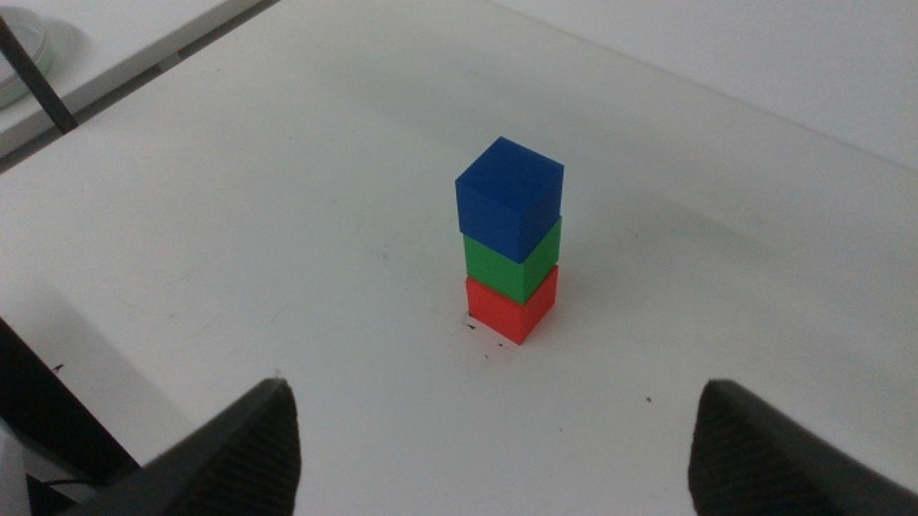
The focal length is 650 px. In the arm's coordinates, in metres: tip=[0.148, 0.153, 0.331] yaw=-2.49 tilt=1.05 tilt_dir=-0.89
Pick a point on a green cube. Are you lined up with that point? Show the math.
Green cube: pixel (514, 278)
Going straight down, the gripper lands: below the image
Offset right in the image ≈ 0.018 m
Offset up in the image ≈ 0.216 m
Image right, in the arm's axes = (cos(yaw), sin(yaw)) = (cos(-2.49), sin(-2.49)) = (-0.795, -0.606)
Image up, in the arm's axes = (-sin(yaw), cos(yaw)) = (0.606, -0.795)
Move = offset right × image right + offset up × image up = 0.018 × (-0.795, -0.606) + 0.216 × (0.606, -0.795) = (0.117, -0.183) m
Goal = tip + move = (0.148, 0.153) + (0.117, -0.183) = (0.265, -0.030) m
Length of the move = √(0.117² + (-0.183)²) = 0.217 m
Lined up (within 0.02 m)? 0.217 ≥ 0.02, so no
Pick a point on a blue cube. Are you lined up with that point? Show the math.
Blue cube: pixel (508, 187)
Going straight down, the gripper lands: below the image
Offset right in the image ≈ 0.014 m
Offset up in the image ≈ 0.233 m
Image right, in the arm's axes = (cos(yaw), sin(yaw)) = (cos(-2.49), sin(-2.49)) = (-0.795, -0.606)
Image up, in the arm's axes = (-sin(yaw), cos(yaw)) = (0.606, -0.795)
Move = offset right × image right + offset up × image up = 0.014 × (-0.795, -0.606) + 0.233 × (0.606, -0.795) = (0.130, -0.194) m
Goal = tip + move = (0.148, 0.153) + (0.130, -0.194) = (0.278, -0.041) m
Length of the move = √(0.130² + (-0.194)²) = 0.234 m
Lined up (within 0.02 m)? 0.234 ≥ 0.02, so no
